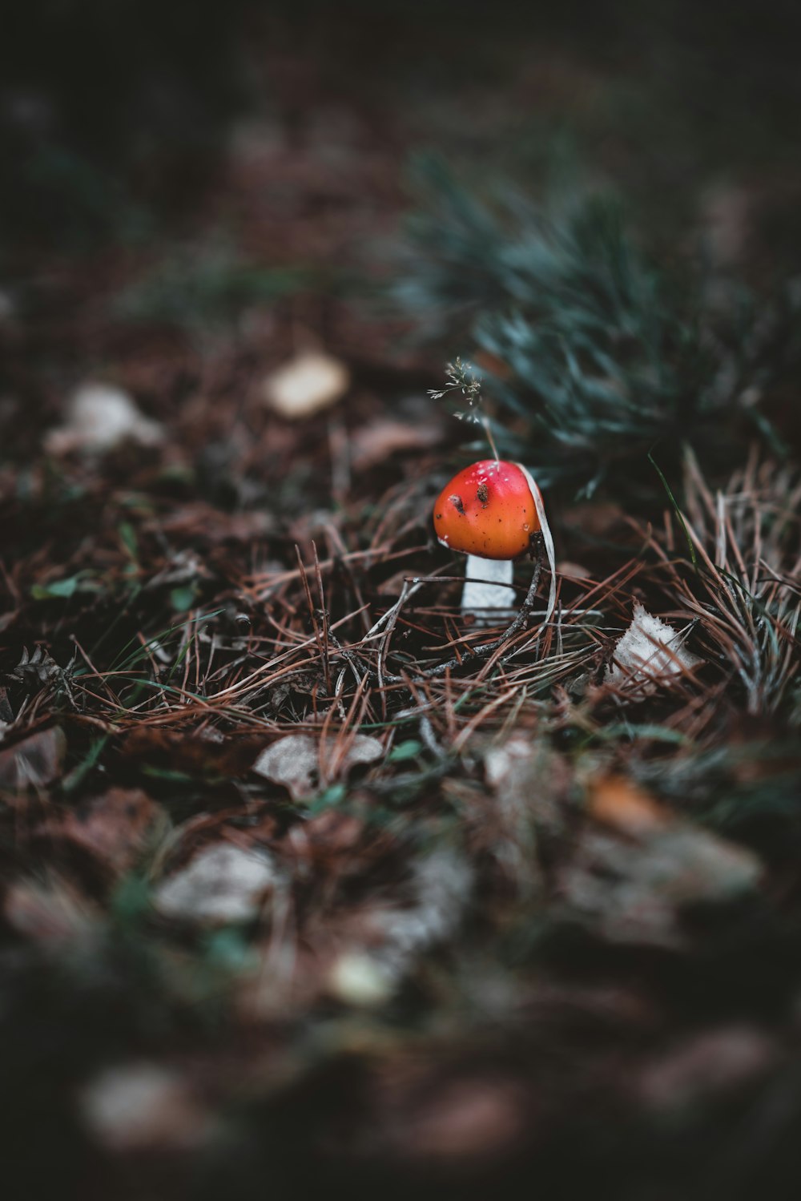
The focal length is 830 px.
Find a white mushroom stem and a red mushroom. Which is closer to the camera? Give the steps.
White mushroom stem: at (489, 589), depth ≈ 39.1 cm
Red mushroom: at (491, 527), depth ≈ 35.3 cm
Comparison: 35.3 < 39.1
Closer: red mushroom
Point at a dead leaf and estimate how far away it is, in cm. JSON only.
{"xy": [654, 880], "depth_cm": 25.8}
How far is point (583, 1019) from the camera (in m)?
0.239
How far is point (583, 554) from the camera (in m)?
0.415
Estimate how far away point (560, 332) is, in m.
0.448
